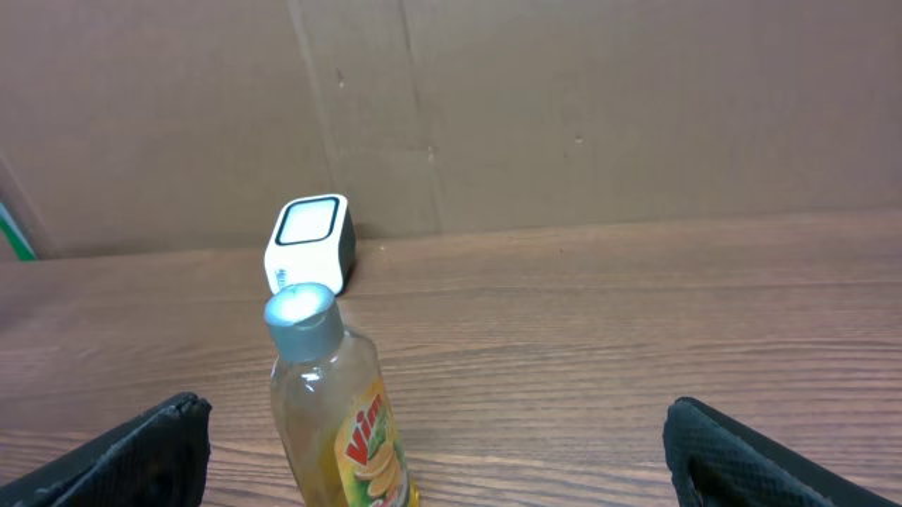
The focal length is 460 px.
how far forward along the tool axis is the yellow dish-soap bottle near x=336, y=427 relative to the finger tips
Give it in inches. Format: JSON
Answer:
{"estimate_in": 3.5}
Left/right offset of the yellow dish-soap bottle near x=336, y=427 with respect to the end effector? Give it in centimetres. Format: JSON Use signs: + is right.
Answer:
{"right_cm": -5.2}
